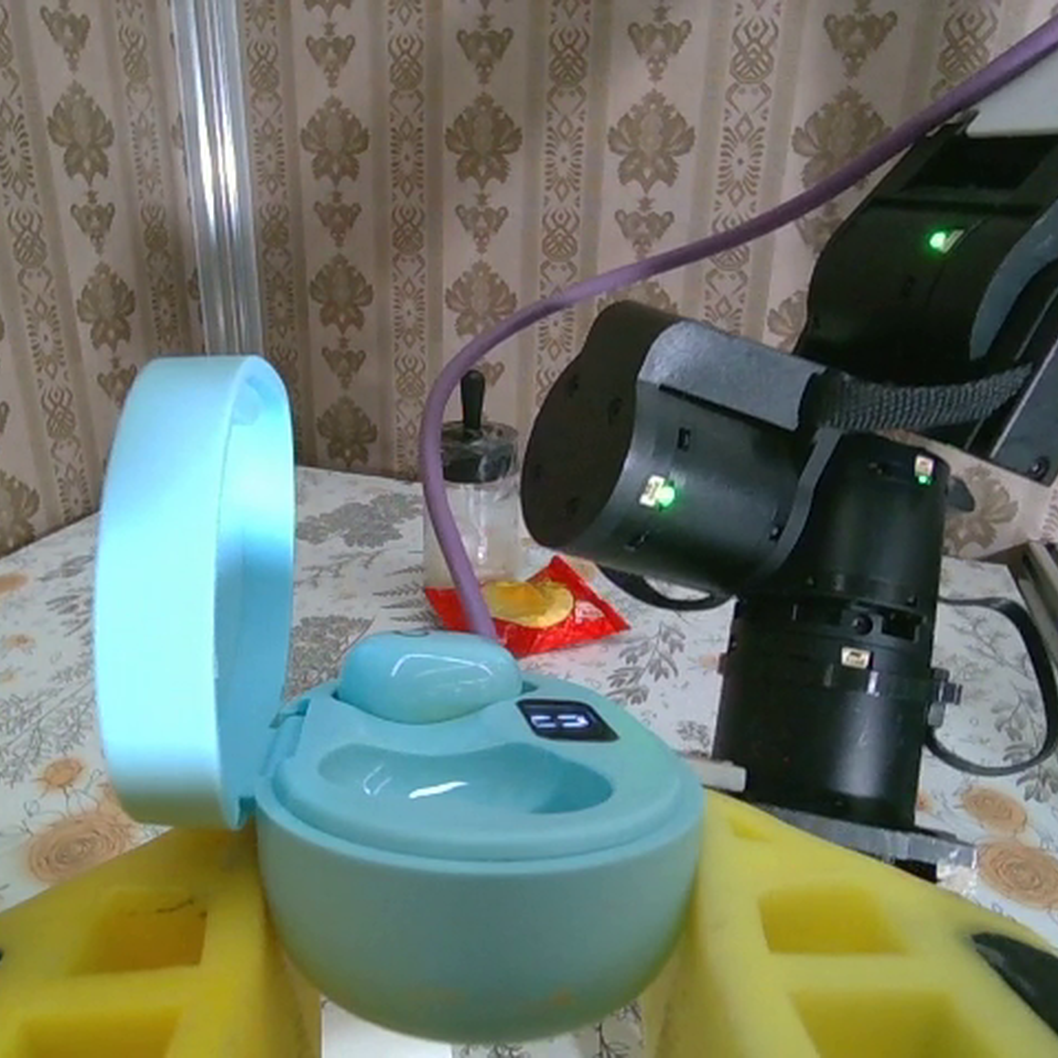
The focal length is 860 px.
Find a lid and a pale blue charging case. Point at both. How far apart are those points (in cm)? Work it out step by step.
Lid: at (192, 578), depth: about 5.5 cm
Pale blue charging case: at (477, 832), depth: about 6.0 cm
Difference in the image plane: about 2.6 cm
Depth difference = 6.0 - 5.5 = 0.5 cm
Total distance = sqrt(difference in the image plane^2 + depth difference^2) = sqrt(2.6^2 + 0.5^2) = 2.6 cm
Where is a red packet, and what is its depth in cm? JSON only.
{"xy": [552, 611], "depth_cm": 52.3}
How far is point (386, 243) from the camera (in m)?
0.785
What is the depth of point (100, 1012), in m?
0.055
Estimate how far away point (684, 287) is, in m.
0.706
